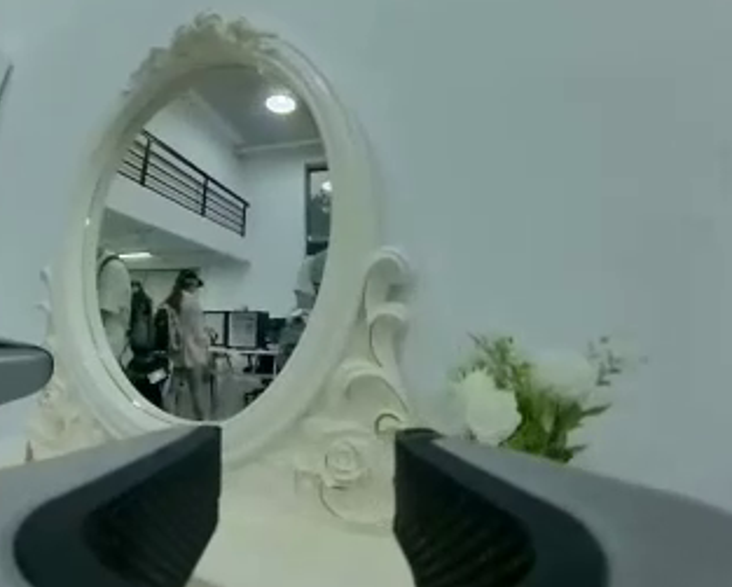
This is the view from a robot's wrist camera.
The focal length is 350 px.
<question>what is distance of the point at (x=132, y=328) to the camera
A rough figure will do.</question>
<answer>The point at (x=132, y=328) sits about 51 centimetres away.</answer>
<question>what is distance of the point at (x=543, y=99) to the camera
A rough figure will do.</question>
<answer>The point at (x=543, y=99) sits about 41 centimetres away.</answer>
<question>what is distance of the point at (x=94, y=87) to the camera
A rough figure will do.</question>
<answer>The point at (x=94, y=87) sits about 52 centimetres away.</answer>
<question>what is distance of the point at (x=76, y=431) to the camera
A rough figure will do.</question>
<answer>The point at (x=76, y=431) sits about 44 centimetres away.</answer>
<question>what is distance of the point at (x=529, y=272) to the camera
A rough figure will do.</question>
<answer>The point at (x=529, y=272) sits about 39 centimetres away.</answer>
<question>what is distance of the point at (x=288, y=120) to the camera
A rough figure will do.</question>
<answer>The point at (x=288, y=120) sits about 48 centimetres away.</answer>
